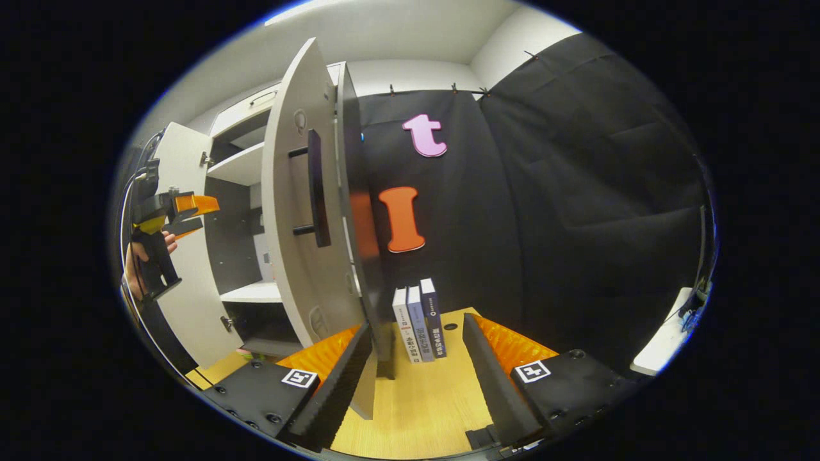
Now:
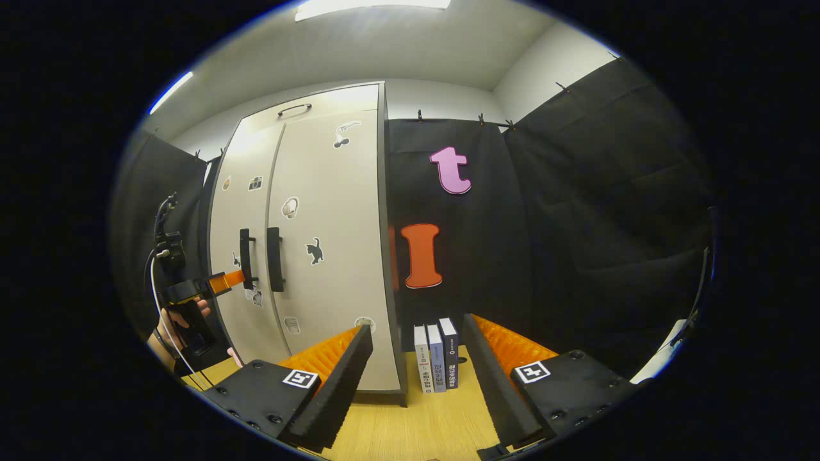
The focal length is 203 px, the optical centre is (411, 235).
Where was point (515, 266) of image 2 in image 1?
[500, 226]
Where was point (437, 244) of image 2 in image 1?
[417, 207]
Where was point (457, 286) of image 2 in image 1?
[440, 248]
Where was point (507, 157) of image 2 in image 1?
[482, 121]
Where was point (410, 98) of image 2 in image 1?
[385, 75]
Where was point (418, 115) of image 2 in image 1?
[390, 89]
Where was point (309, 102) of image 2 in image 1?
[277, 88]
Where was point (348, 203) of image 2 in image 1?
hidden
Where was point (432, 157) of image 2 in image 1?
[404, 125]
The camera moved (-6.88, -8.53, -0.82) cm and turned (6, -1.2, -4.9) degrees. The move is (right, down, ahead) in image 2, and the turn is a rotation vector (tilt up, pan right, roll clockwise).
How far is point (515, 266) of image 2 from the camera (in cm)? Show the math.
Same point in image 1: (500, 226)
Lens distortion: too large to triangulate
Estimated depth: about 89.8 cm
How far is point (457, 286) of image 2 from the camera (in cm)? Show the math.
Same point in image 1: (440, 248)
Lens distortion: too large to triangulate
Estimated depth: about 88.8 cm
